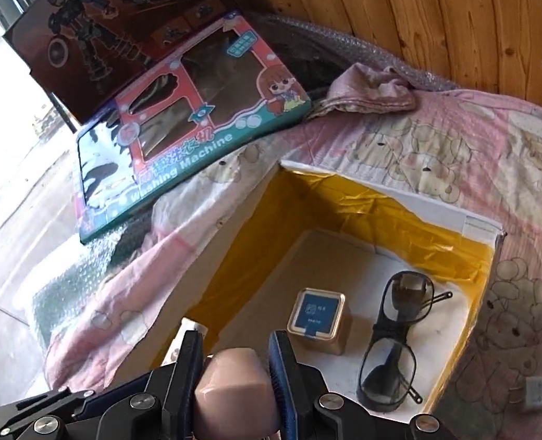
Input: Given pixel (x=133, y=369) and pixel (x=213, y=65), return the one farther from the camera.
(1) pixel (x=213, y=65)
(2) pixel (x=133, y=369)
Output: (1)
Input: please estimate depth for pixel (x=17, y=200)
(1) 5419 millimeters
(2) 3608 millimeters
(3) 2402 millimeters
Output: (2)
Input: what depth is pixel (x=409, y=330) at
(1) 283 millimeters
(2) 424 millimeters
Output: (1)
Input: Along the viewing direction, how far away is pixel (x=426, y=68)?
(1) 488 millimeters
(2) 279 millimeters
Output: (1)
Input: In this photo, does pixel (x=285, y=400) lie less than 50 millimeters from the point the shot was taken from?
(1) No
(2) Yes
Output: (1)
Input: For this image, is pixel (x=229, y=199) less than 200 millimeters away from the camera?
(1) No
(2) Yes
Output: (1)
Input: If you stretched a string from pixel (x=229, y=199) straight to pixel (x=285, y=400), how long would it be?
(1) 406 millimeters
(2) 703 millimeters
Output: (1)
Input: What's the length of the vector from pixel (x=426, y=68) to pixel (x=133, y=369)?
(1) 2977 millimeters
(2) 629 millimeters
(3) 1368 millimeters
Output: (2)
